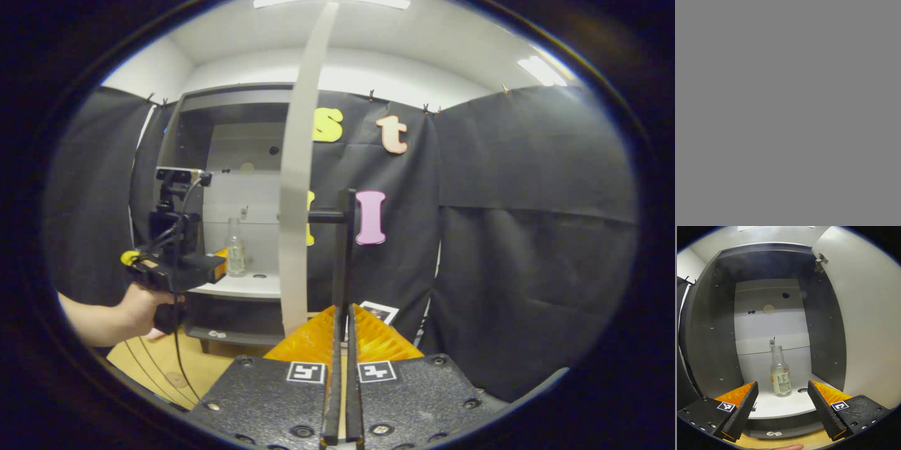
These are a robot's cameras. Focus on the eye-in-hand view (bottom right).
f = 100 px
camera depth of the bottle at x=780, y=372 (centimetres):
27.7
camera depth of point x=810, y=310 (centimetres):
40.2
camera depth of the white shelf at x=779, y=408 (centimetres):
20.7
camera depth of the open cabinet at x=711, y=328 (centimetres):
20.5
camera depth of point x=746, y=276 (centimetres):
37.0
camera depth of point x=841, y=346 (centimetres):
24.2
